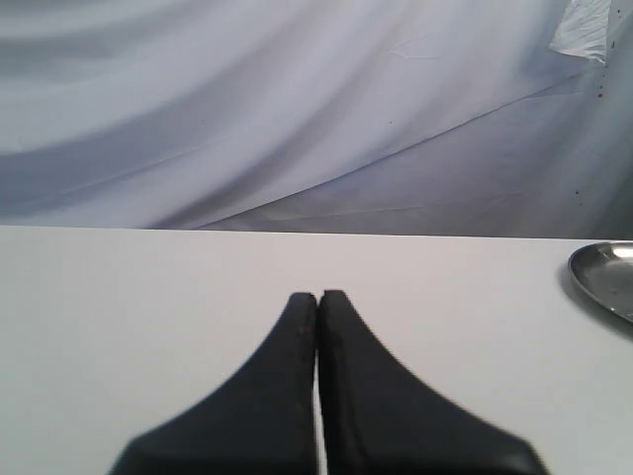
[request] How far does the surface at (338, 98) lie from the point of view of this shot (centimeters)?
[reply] Its depth is about 100.5 centimeters.
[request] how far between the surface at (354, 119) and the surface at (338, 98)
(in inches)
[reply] I get 2.3 inches.
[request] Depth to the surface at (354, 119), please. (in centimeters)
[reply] It's roughly 103.2 centimeters from the lens.
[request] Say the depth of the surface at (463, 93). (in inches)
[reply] 40.0 inches.
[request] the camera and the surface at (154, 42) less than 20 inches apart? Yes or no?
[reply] no
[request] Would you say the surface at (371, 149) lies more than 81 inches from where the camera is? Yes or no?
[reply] no
